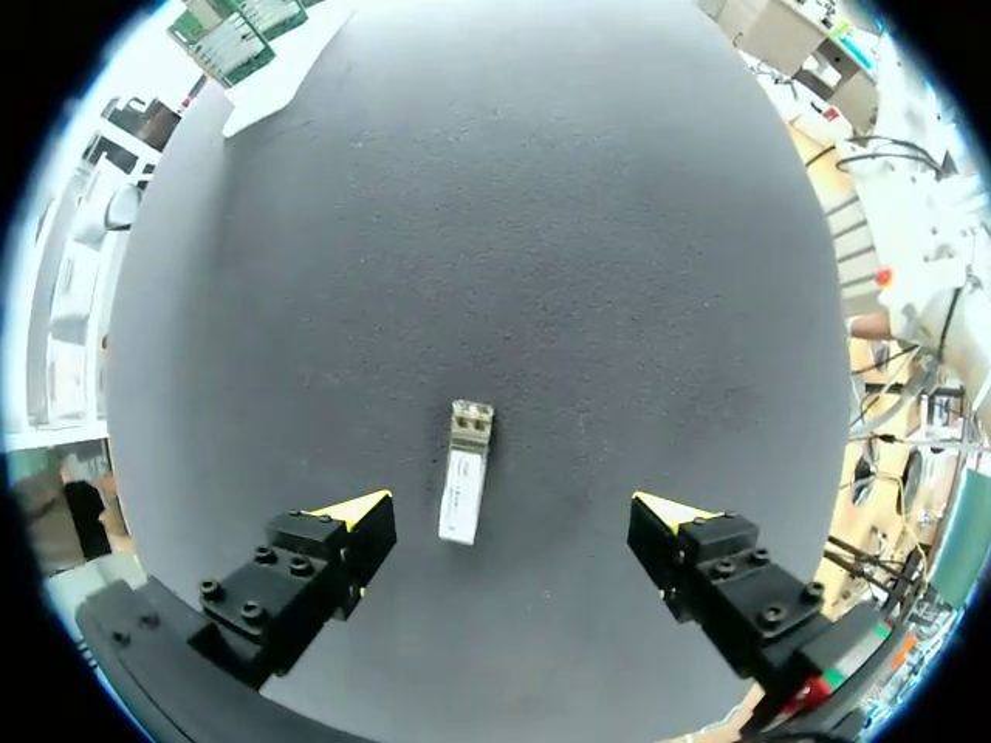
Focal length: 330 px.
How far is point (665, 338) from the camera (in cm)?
12.3
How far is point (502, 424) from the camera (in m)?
0.124
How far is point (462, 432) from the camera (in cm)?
11.5
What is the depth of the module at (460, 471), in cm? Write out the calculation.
Actual size ≈ 1.4 cm
Edges: (446, 470), (485, 475)
Apparent size = √((485 - 446)² + (475 - 470)²) = 39 px
Depth = focal length × actual size / apparent size = 330 × 1.4 / 39 = 11.8 cm
